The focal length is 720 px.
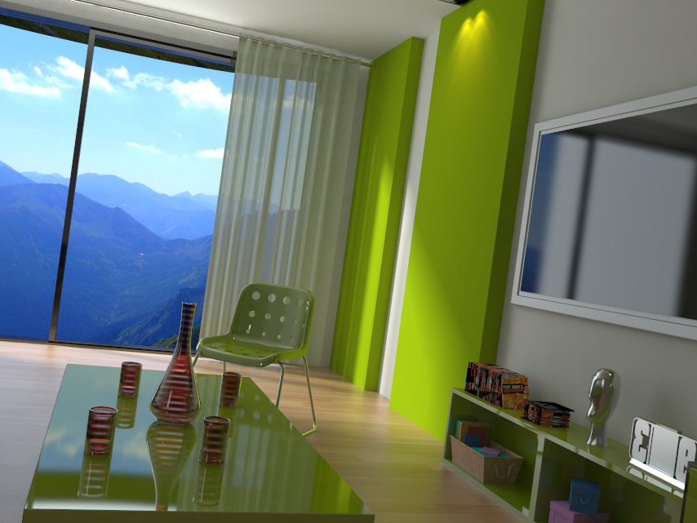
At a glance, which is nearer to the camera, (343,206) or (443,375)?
(443,375)

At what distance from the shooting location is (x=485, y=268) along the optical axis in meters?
3.88

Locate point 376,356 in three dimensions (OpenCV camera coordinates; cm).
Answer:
(21, 70, 536)

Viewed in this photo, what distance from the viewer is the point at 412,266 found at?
4.80m

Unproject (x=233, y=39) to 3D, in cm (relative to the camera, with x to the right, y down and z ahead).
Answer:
(-92, -179, 580)

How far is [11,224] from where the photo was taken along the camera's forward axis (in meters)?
10.9

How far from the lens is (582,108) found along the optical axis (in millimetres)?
3411

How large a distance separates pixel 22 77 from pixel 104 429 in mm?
10367

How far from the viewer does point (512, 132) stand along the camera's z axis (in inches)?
150

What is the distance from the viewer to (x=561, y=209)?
11.2 feet

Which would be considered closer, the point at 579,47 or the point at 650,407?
the point at 650,407

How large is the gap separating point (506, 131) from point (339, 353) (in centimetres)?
275

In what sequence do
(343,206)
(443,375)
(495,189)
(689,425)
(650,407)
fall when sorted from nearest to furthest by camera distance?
(689,425), (650,407), (495,189), (443,375), (343,206)

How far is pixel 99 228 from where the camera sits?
11.4 metres

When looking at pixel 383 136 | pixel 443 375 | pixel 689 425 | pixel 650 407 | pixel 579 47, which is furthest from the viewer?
pixel 383 136

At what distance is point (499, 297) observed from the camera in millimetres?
3848

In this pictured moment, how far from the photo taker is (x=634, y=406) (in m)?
2.85

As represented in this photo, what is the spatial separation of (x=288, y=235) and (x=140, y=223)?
251 inches

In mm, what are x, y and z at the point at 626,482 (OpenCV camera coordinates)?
(1067, 849, 2792)

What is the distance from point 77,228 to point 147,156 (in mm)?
1574

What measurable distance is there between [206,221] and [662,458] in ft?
32.9

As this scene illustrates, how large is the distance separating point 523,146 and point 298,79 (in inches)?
99.8

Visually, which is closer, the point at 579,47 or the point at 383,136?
the point at 579,47
